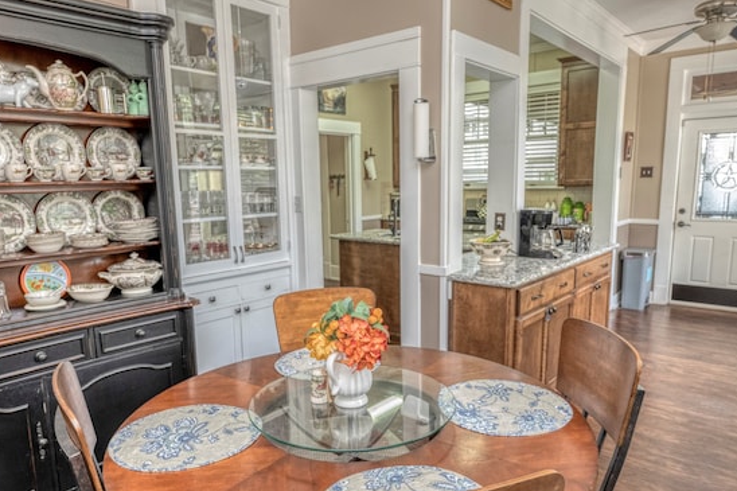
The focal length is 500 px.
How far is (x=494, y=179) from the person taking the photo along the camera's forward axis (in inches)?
140

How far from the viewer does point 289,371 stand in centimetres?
181

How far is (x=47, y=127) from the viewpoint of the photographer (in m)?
2.36

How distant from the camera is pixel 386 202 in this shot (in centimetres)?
707

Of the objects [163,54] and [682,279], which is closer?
[163,54]

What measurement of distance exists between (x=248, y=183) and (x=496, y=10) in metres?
1.89

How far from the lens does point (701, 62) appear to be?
17.7ft

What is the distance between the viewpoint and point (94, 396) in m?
2.16

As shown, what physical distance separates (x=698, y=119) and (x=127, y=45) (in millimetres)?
5655

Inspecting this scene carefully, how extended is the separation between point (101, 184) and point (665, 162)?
18.6 ft

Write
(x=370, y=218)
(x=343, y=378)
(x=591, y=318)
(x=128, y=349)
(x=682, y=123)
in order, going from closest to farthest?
(x=343, y=378) < (x=128, y=349) < (x=591, y=318) < (x=682, y=123) < (x=370, y=218)

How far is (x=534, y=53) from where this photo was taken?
5873 millimetres

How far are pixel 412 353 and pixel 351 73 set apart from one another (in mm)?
1934

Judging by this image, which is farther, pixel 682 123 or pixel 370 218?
pixel 370 218

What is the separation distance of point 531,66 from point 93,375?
562cm

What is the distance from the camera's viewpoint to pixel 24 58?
2301mm

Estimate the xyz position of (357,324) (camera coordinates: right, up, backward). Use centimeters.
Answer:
(-3, -22, -139)

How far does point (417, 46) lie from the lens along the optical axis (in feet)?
9.36

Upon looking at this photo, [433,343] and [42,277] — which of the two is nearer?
[42,277]

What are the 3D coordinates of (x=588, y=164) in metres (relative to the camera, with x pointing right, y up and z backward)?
(2.29, 0.84, -5.32)

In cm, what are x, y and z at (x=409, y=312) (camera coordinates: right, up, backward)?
(25, -41, -308)

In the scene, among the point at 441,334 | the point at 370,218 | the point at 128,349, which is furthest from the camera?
the point at 370,218

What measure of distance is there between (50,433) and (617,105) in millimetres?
5337
